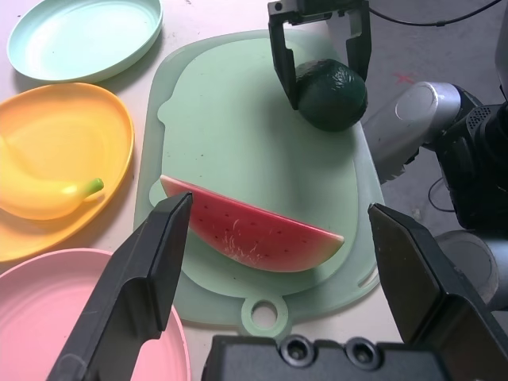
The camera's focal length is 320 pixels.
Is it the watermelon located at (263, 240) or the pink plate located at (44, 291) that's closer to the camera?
The watermelon.

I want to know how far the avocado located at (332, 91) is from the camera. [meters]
0.254 m.

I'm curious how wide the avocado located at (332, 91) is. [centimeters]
5.6 cm.

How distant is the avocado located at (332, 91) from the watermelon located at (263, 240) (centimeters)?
14.2 cm.

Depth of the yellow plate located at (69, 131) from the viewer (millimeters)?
313 mm.

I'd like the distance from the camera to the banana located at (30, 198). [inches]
9.6 in.

